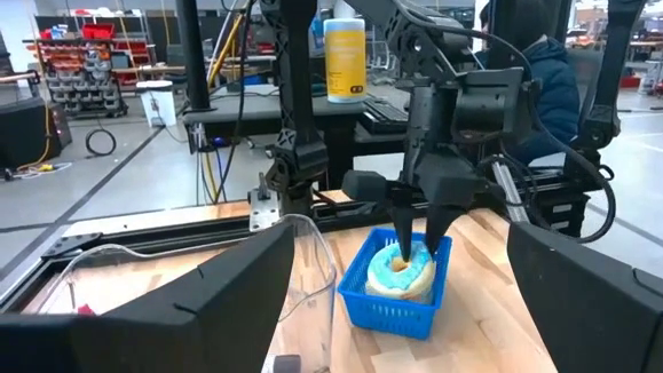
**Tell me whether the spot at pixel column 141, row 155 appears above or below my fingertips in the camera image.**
above

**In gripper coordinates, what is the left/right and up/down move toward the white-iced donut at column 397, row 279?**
2.0 cm right and 20.1 cm down

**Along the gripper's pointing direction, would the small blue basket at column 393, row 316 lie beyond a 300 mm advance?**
no

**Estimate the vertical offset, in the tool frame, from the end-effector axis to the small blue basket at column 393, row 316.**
23.0 cm down

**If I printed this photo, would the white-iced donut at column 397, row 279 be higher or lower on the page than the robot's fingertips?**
lower

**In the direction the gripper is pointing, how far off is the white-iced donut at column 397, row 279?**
25.2 cm

